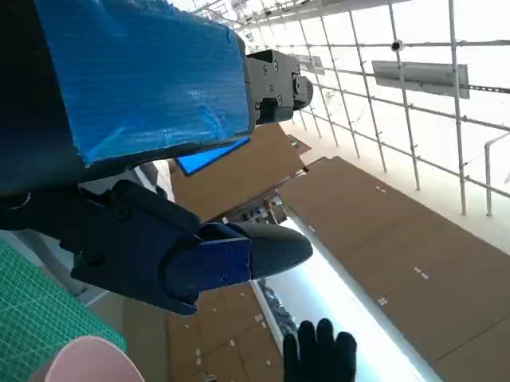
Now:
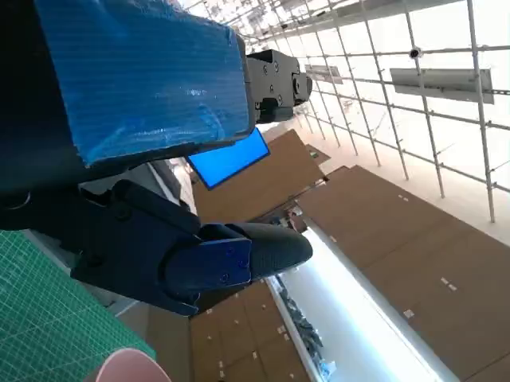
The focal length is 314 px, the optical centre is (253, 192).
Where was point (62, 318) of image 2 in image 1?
[19, 305]
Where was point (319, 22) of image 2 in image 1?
[304, 11]
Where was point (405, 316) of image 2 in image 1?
[379, 303]
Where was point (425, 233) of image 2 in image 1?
[401, 224]
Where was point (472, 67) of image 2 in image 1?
[450, 62]
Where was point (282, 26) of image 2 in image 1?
[266, 13]
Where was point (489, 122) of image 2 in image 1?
[464, 116]
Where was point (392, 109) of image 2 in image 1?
[373, 101]
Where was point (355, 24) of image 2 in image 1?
[339, 14]
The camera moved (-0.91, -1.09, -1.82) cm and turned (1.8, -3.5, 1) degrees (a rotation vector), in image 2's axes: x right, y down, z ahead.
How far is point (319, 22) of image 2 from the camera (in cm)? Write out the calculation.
Match in image 1: (304, 11)
Lens distortion: small
Corrected for the turn = (304, 11) rotated by (-1.8, 3.5, -1) degrees = (320, 21)
Disparity in x = 320 - 319 = 1 px, too small to triangulate
Depth by eye ~ 396.1 cm
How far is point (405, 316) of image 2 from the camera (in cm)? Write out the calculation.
Match in image 1: (379, 303)
Lens distortion: small
Corrected for the turn = (379, 303) rotated by (-1.8, 3.5, -1) degrees = (406, 315)
Disparity in x = 406 - 405 = 1 px, too small to triangulate
Depth by eye ~ 195.8 cm
